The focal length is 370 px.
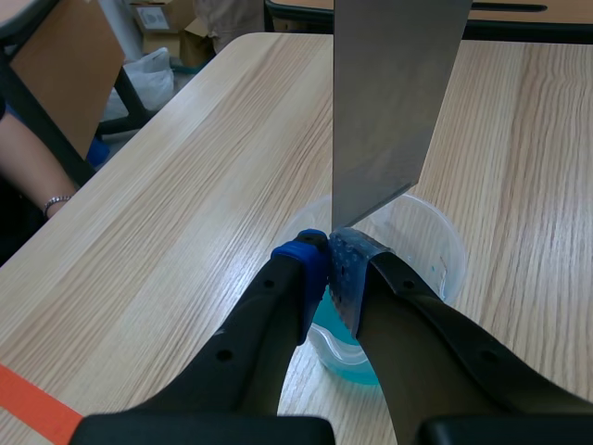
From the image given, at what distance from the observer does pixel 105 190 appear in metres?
0.382

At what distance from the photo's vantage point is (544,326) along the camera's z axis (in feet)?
0.752

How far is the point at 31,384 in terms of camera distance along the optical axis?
0.850 feet

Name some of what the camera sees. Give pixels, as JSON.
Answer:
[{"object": "beaker", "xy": [422, 255]}, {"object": "plate", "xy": [394, 101]}]

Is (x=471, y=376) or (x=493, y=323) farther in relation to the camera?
(x=493, y=323)

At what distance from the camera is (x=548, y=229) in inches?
10.72

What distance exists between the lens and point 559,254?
0.848 ft

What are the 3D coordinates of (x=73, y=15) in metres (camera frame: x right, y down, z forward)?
(-0.649, -0.620, 1.039)

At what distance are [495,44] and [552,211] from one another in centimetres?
26.7

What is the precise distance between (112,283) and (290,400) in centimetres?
18.1

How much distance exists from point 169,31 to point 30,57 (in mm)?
936

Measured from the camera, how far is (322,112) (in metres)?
0.408

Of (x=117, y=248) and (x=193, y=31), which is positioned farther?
(x=193, y=31)

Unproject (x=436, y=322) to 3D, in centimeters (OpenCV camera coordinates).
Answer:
(2.9, 1.9, 7.6)

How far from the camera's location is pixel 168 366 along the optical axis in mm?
252

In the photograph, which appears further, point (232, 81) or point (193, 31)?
point (193, 31)

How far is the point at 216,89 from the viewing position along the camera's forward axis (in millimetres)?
475

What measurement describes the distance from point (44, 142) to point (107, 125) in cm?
70.1
